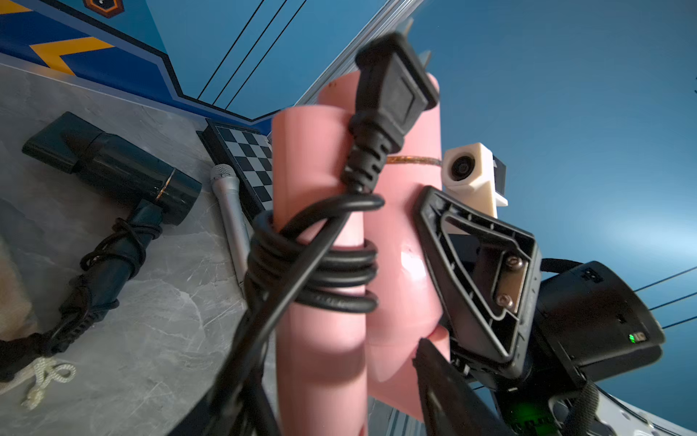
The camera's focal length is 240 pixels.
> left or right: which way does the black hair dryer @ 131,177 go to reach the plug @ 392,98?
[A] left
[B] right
B
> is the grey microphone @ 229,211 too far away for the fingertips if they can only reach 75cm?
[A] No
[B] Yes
A
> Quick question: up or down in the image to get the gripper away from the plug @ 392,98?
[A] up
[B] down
B
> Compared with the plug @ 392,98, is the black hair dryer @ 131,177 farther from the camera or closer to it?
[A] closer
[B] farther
B
